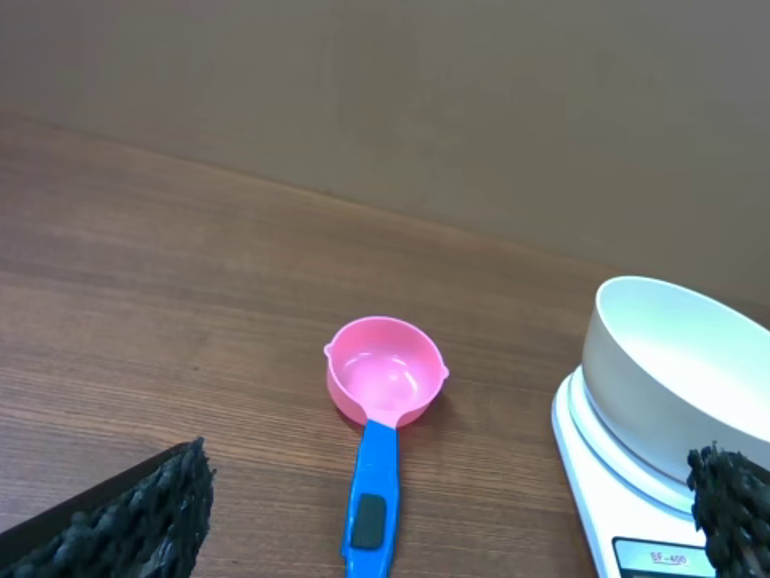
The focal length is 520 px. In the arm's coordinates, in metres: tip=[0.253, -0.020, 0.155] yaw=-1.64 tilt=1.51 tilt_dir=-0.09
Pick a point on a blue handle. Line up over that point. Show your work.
Blue handle: at (372, 512)
Where the gripper would land: below the picture
Error right in the picture ≈ 0.001 m
Error up in the picture ≈ 0.102 m
Picture right, in the arm's axes = (cos(yaw), sin(yaw)) = (cos(-1.64), sin(-1.64)) = (-0.069, -0.998)
Picture up, in the arm's axes = (-sin(yaw), cos(yaw)) = (0.998, -0.069)
Move = error right · picture right + error up · picture up = 0.001 · (-0.069, -0.998) + 0.102 · (0.998, -0.069) = (0.102, -0.008) m
Goal = tip + move = (0.253, -0.020) + (0.102, -0.008) = (0.355, -0.028) m
Distance to move = √(0.102² + (-0.008)²) = 0.102 m
Lined up before moving (within 0.02 m)? 0.102 ≥ 0.02, so no
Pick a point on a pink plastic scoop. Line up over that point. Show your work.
Pink plastic scoop: at (387, 370)
Where the gripper would land: below the picture
Error right in the picture ≈ -0.006 m
Error up in the picture ≈ 0.208 m
Picture right, in the arm's axes = (cos(yaw), sin(yaw)) = (cos(-1.64), sin(-1.64)) = (-0.069, -0.998)
Picture up, in the arm's axes = (-sin(yaw), cos(yaw)) = (0.998, -0.069)
Move = error right · picture right + error up · picture up = -0.006 · (-0.069, -0.998) + 0.208 · (0.998, -0.069) = (0.208, -0.008) m
Goal = tip + move = (0.253, -0.020) + (0.208, -0.008) = (0.461, -0.028) m
Distance to move = √(0.208² + (-0.008)²) = 0.208 m
Lined up before moving (within 0.02 m)? 0.208 ≥ 0.02, so no
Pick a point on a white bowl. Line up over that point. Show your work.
White bowl: at (697, 379)
Where the gripper would land: below the picture
Error right in the picture ≈ 0.220 m
Error up in the picture ≈ 0.241 m
Picture right, in the arm's axes = (cos(yaw), sin(yaw)) = (cos(-1.64), sin(-1.64)) = (-0.069, -0.998)
Picture up, in the arm's axes = (-sin(yaw), cos(yaw)) = (0.998, -0.069)
Move = error right · picture right + error up · picture up = 0.220 · (-0.069, -0.998) + 0.241 · (0.998, -0.069) = (0.225, -0.236) m
Goal = tip + move = (0.253, -0.020) + (0.225, -0.236) = (0.478, -0.256) m
Distance to move = √(0.225² + (-0.236)²) = 0.326 m
Lined up before moving (within 0.02 m)? 0.326 ≥ 0.02, so no
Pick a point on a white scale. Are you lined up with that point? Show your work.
White scale: at (647, 540)
Where the gripper would land: below the picture
Error right in the picture ≈ 0.152 m
Error up in the picture ≈ 0.114 m
Picture right, in the arm's axes = (cos(yaw), sin(yaw)) = (cos(-1.64), sin(-1.64)) = (-0.069, -0.998)
Picture up, in the arm's axes = (-sin(yaw), cos(yaw)) = (0.998, -0.069)
Move = error right · picture right + error up · picture up = 0.152 · (-0.069, -0.998) + 0.114 · (0.998, -0.069) = (0.103, -0.160) m
Goal = tip + move = (0.253, -0.020) + (0.103, -0.160) = (0.356, -0.180) m
Distance to move = √(0.103² + (-0.160)²) = 0.190 m
Lined up (within 0.02 m)? 0.190 ≥ 0.02, so no
